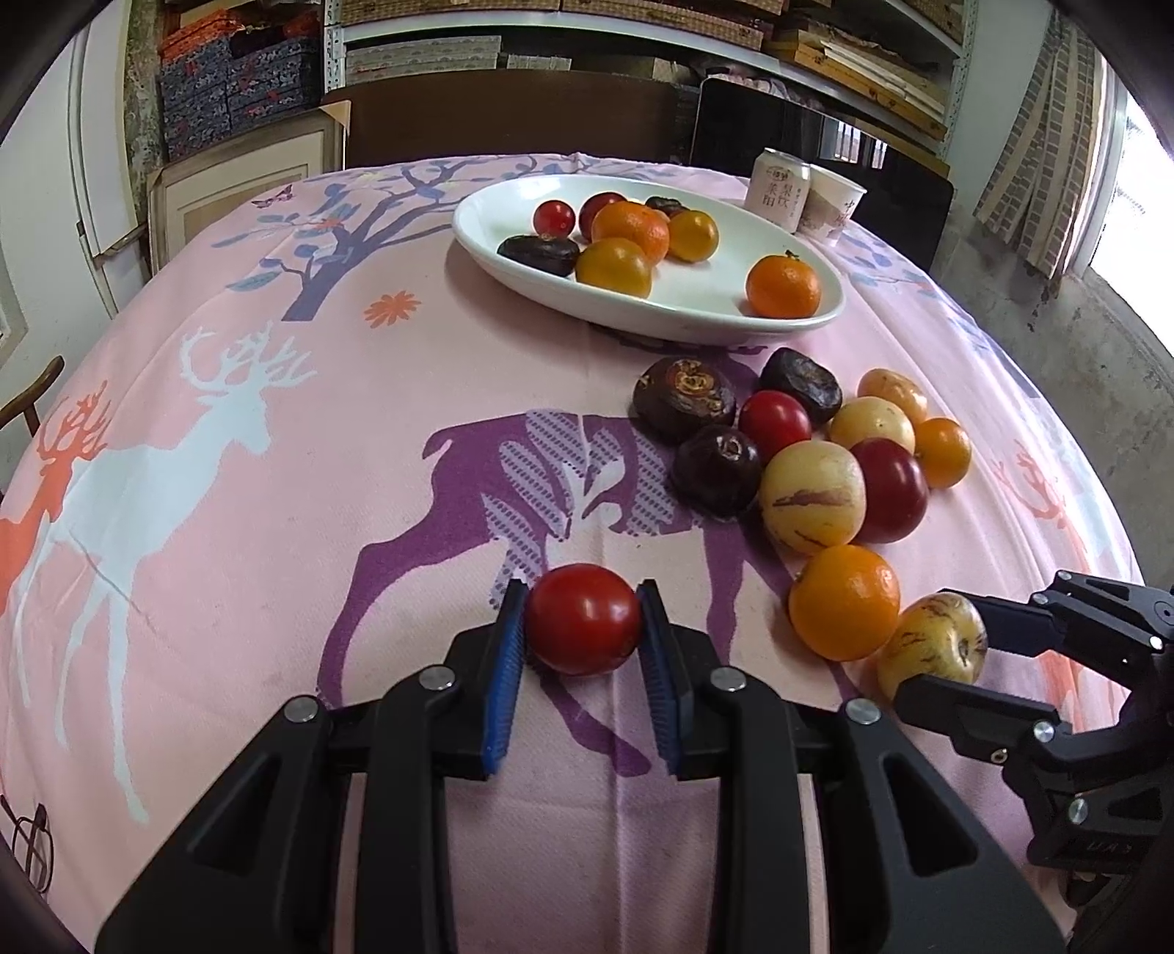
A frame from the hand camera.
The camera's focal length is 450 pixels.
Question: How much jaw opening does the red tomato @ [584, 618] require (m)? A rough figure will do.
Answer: 0.03m.

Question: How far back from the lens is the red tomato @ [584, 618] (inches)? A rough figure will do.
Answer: 4in.

